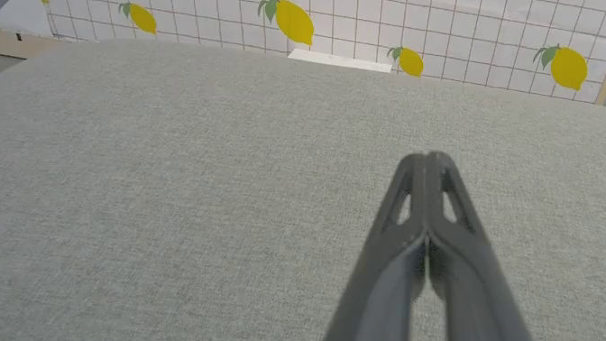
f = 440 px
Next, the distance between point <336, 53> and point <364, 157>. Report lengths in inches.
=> 28.2 inches.
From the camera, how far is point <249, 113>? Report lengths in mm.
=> 375 millimetres.
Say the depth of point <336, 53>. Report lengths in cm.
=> 98.9 centimetres.
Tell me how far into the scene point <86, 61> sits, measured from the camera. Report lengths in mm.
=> 470 millimetres.
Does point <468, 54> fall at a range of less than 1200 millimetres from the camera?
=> Yes.
